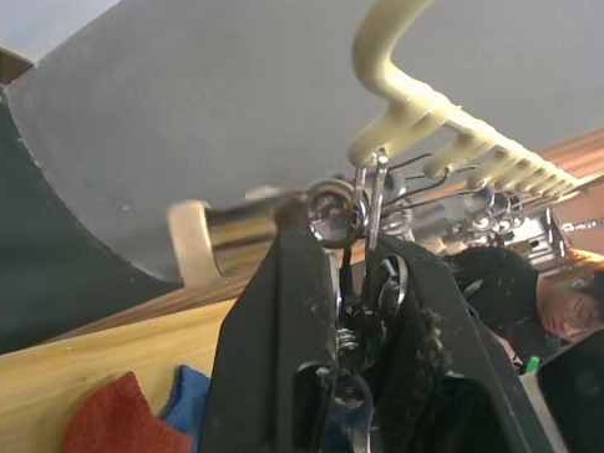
From the camera's point of view, is the spot at (30, 393) or the spot at (376, 362) farther away?

spot at (30, 393)

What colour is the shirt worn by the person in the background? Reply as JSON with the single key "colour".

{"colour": "black"}

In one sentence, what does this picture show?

A black gripper reaches toward a pale rack with metal clips or hooks hanging from it, with red and blue cloth-like items on a light wooden surface and a person in the background.

